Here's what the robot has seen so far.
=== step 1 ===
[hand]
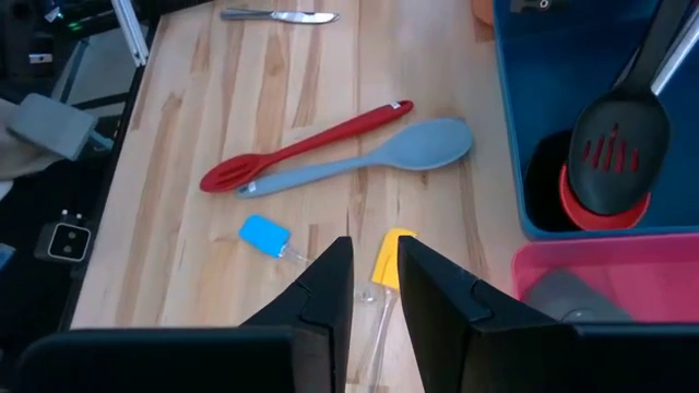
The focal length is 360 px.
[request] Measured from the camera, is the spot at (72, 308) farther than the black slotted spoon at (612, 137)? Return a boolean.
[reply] true
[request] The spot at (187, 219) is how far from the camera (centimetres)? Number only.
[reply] 44.8
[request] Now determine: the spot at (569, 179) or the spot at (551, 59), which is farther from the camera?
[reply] spot at (551, 59)
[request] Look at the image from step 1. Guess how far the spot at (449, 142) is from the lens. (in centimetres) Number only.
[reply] 36.2
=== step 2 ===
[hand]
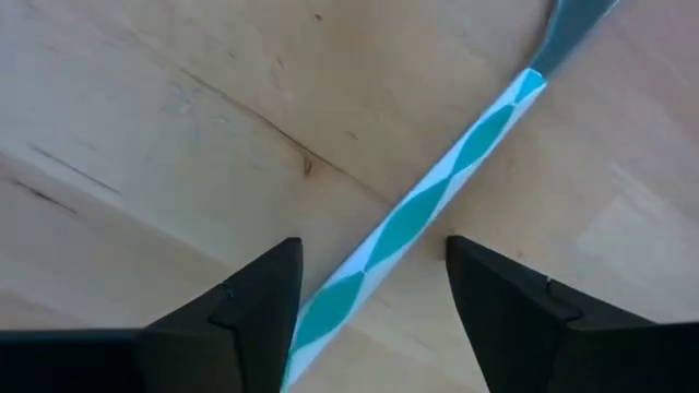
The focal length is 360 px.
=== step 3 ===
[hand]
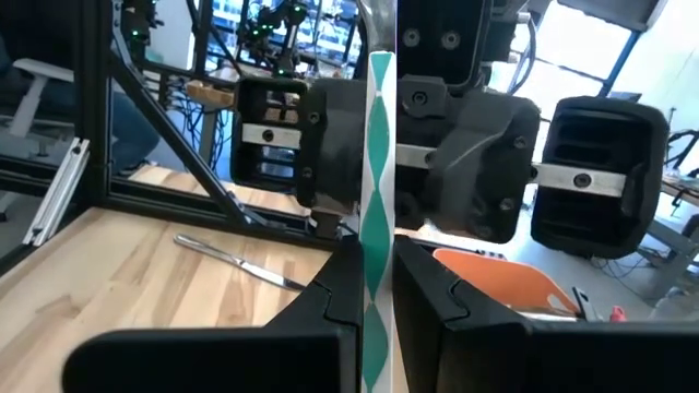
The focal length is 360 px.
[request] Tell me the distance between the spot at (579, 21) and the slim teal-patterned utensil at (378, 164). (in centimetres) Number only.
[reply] 549.0
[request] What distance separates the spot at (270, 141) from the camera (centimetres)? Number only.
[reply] 17.7
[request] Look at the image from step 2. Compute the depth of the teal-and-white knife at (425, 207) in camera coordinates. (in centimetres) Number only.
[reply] 10.1
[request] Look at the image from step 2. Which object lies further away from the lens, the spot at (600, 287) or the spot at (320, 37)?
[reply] spot at (600, 287)
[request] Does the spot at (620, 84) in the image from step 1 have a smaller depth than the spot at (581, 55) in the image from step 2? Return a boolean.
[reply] false
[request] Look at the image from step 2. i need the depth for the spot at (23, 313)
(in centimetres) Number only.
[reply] 11.1
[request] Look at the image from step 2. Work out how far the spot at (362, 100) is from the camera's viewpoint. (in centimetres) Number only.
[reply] 9.3
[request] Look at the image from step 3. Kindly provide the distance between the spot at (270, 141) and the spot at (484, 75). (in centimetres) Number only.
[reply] 11.0
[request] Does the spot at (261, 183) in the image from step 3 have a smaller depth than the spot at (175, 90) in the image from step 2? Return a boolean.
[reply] false
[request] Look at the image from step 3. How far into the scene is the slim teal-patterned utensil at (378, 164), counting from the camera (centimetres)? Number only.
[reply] 9.9
